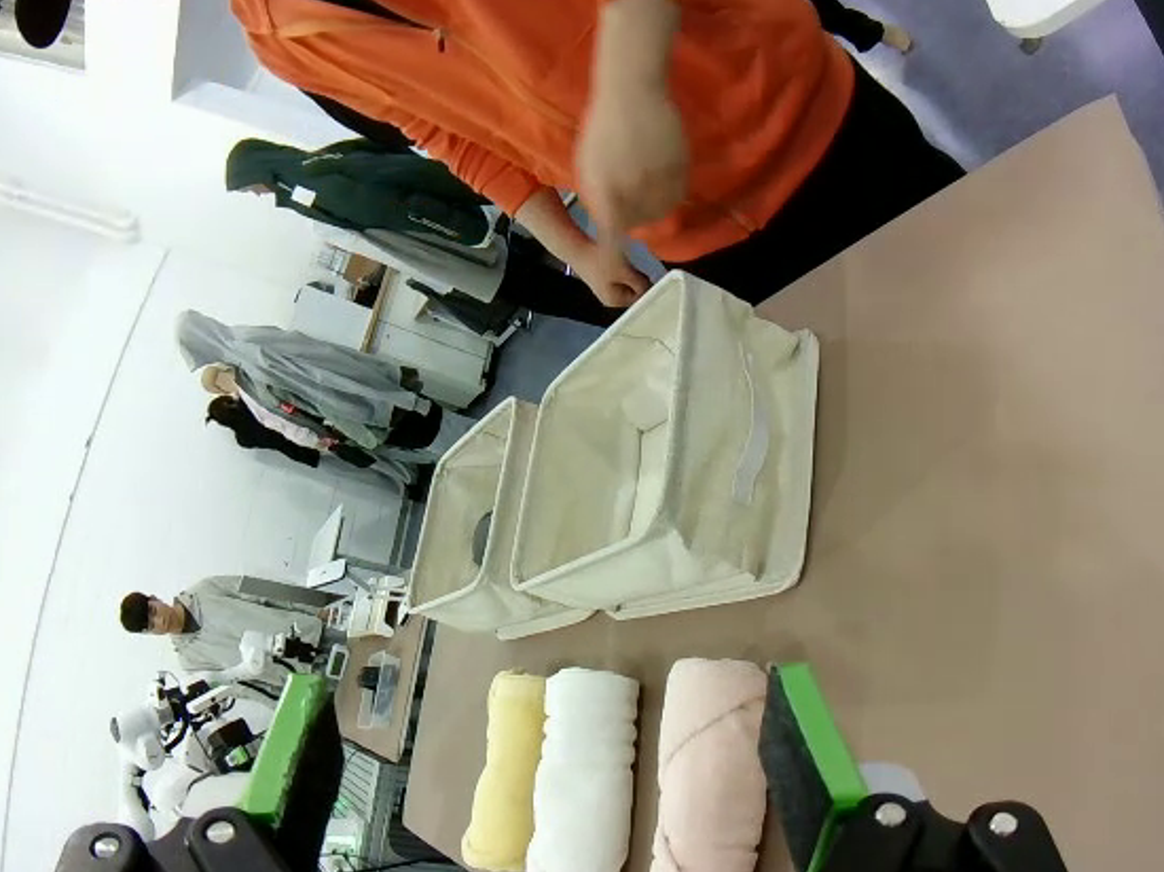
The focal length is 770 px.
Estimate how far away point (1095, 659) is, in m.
0.32
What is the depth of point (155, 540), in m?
4.85
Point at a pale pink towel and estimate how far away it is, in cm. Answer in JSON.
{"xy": [710, 801], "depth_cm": 47.2}
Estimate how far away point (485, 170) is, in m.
0.89
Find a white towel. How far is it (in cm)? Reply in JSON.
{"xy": [585, 777], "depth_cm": 61.3}
